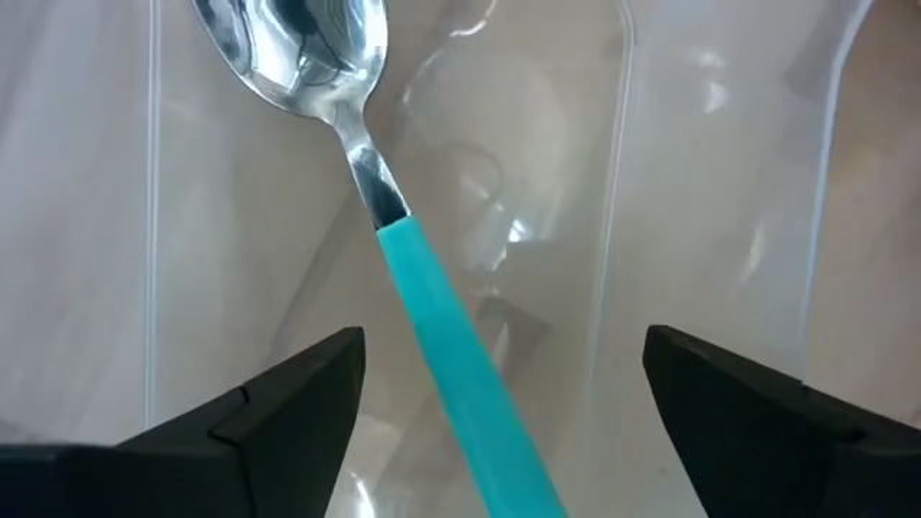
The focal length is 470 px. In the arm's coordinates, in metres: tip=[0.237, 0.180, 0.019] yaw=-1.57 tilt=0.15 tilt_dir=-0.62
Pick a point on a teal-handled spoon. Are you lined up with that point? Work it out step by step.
Teal-handled spoon: at (430, 274)
Going straight down, the gripper lands at: (488, 303)
Error right in the picture ≈ -0.017 m
Error up in the picture ≈ 0.017 m
Picture right, in the arm's axes = (cos(yaw), sin(yaw)) = (cos(-1.57), sin(-1.57)) = (0.001, -1.000)
Picture up, in the arm's axes = (-sin(yaw), cos(yaw)) = (1.000, 0.001)
Move = error right × picture right + error up × picture up = -0.017 × (0.001, -1.000) + 0.017 × (1.000, 0.001) = (0.017, 0.017) m
Target = tip + move = (0.237, 0.180) + (0.017, 0.017) = (0.254, 0.197) m
Length of the move = √(0.017² + 0.017²) = 0.024 m
Lined up (within 0.02 m)? 0.024 ≥ 0.02, so no
